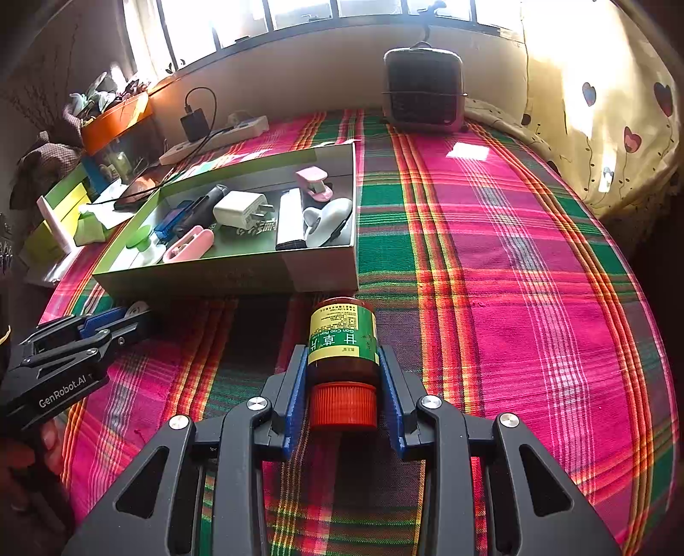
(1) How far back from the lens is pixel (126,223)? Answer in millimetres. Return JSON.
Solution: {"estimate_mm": 302}
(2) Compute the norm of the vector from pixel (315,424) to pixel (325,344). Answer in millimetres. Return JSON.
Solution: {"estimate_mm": 33}
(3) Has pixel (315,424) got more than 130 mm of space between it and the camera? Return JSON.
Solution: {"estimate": false}
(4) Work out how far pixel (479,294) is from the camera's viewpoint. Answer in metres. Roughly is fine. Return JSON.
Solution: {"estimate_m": 0.14}
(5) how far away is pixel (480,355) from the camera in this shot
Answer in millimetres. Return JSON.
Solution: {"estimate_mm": 121}
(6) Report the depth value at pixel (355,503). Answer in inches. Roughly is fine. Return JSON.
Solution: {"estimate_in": 3}
